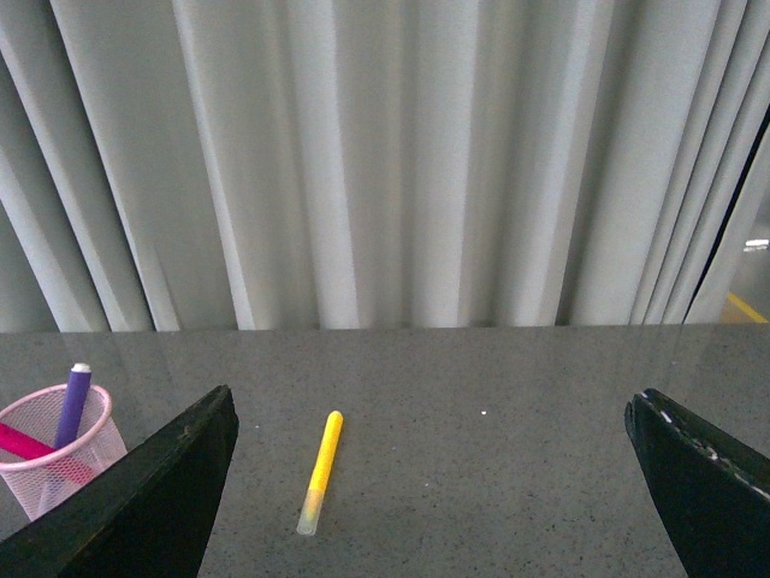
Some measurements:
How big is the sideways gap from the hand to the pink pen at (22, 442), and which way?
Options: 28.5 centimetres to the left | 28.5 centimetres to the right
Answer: 28.5 centimetres to the left
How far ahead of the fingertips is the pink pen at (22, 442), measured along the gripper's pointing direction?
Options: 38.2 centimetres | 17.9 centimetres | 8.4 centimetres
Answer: 17.9 centimetres
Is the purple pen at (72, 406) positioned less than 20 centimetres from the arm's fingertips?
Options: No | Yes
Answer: No
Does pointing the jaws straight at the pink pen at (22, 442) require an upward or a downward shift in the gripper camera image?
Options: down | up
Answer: down
